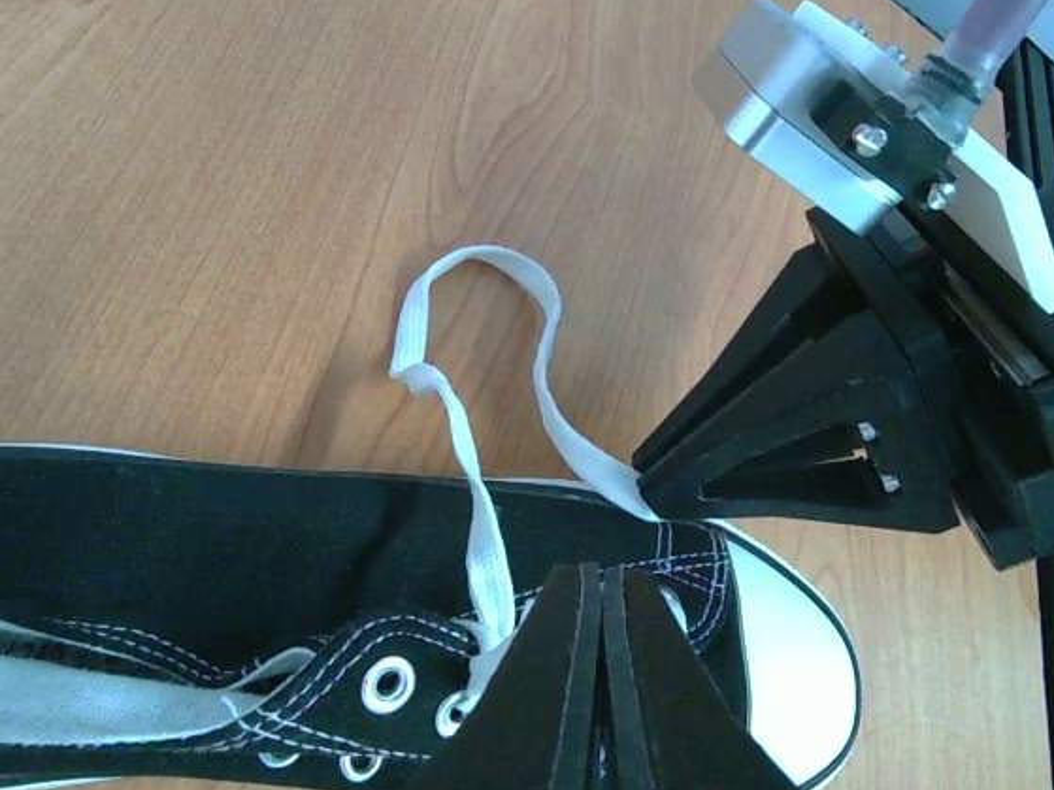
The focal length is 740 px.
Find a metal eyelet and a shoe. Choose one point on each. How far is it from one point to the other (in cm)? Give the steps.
Metal eyelet: pixel (387, 687), depth ≈ 13.6 cm
Shoe: pixel (240, 625), depth ≈ 15.0 cm
Gap across the image ≈ 3.5 cm
Depth gap = 15.0 − 13.6 = 1.4 cm
Total distance = √(gap across the image² + depth gap²) = √(3.5² + 1.4²) = 3.8 cm
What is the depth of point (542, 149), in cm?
27.7
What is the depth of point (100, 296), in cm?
18.6
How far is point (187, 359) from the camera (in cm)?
19.2
